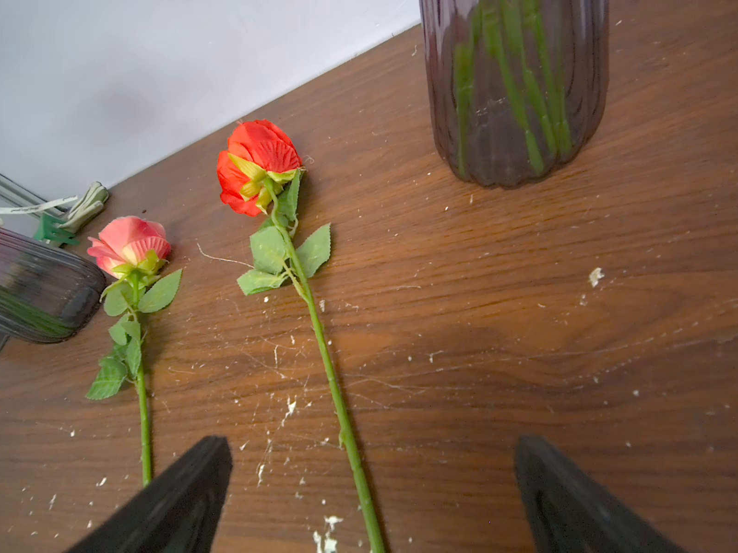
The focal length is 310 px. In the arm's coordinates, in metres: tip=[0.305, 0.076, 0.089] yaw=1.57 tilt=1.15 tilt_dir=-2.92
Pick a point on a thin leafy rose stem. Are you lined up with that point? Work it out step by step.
Thin leafy rose stem: at (349, 442)
Where the gripper would land if lowered vertically: (426, 479)
Offset right in the image ≈ -0.038 m
Offset up in the image ≈ 0.016 m
Image right, in the arm's axes = (cos(yaw), sin(yaw)) = (cos(1.57), sin(1.57)) = (0.001, 1.000)
Image up, in the arm's axes = (-sin(yaw), cos(yaw)) = (-1.000, 0.001)
Move = offset right × image right + offset up × image up = -0.038 × (0.001, 1.000) + 0.016 × (-1.000, 0.001) = (-0.016, -0.038) m
Target = tip + move = (0.305, 0.076) + (-0.016, -0.038) = (0.289, 0.038) m
Distance to move = √((-0.016)² + (-0.038)²) = 0.041 m
Lined up (within 0.02 m)? 0.041 ≥ 0.02, so no
